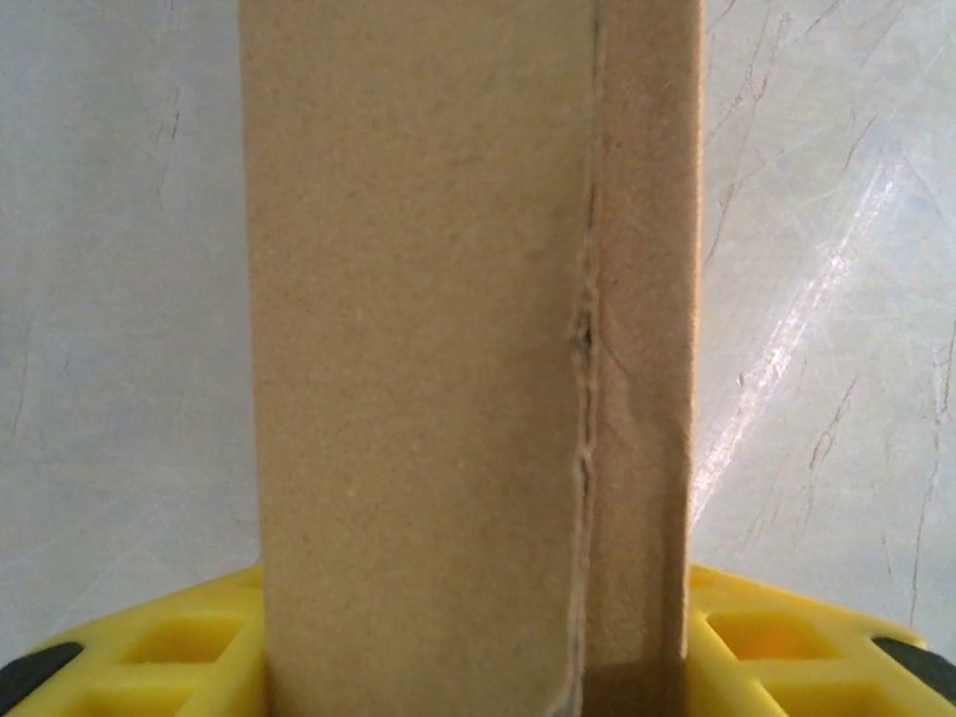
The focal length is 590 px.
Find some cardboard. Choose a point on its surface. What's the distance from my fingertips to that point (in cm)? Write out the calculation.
Where the fingertips would meet: pixel (474, 582), depth ≈ 9.3 cm
Cardboard: pixel (450, 305), depth ≈ 6.1 cm
Forward = object depth - fingertip depth = 6.1 - 9.3 = -3.2 cm
Right of the fingertips ≈ -0.3 cm
Down from the fingertips ≈ -4.1 cm
Distance = √(forward² + right² + down²) = √((-3.2)² + (-0.3)² + (-4.1)²) = 5.2 cm
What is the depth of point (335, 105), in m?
0.061
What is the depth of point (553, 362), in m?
0.060
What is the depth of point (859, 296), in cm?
18.8
